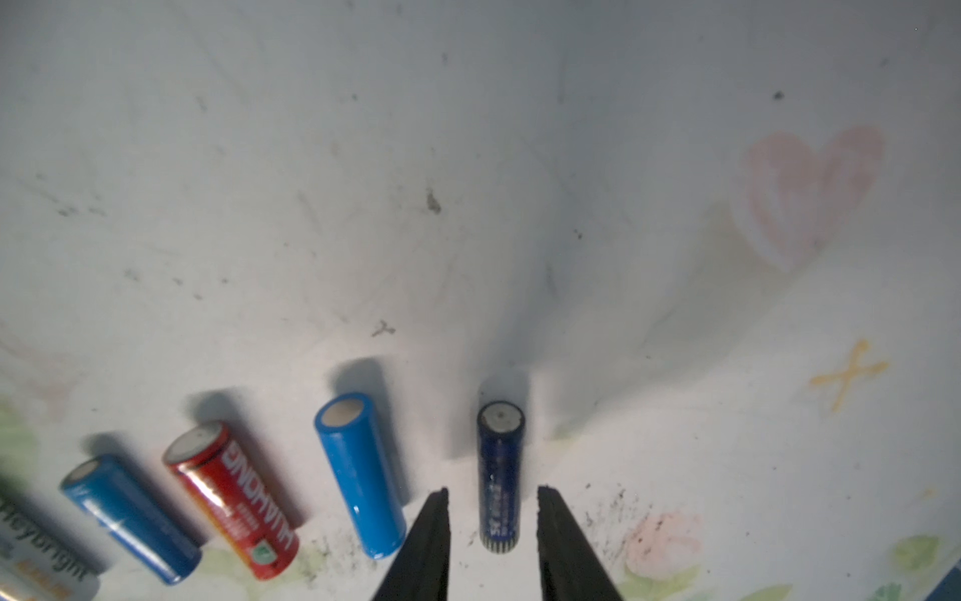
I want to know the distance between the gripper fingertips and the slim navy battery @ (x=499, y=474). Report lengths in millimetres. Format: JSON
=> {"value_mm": 9}
